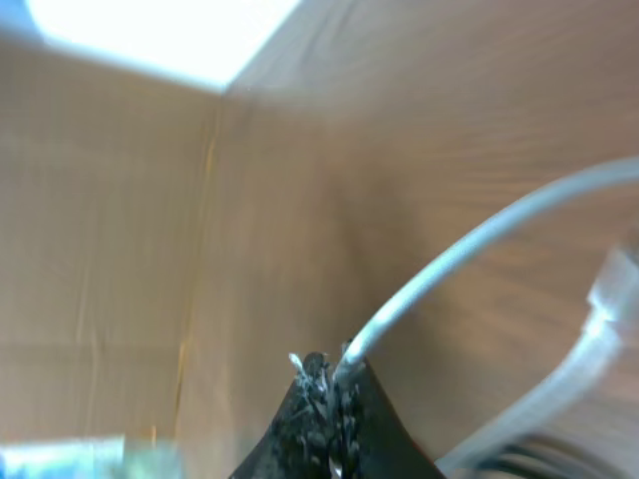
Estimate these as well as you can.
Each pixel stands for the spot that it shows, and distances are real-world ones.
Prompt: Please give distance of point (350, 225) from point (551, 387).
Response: 20.1 cm

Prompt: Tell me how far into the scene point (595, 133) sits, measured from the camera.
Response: 17.5 cm

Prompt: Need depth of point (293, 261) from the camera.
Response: 45.3 cm

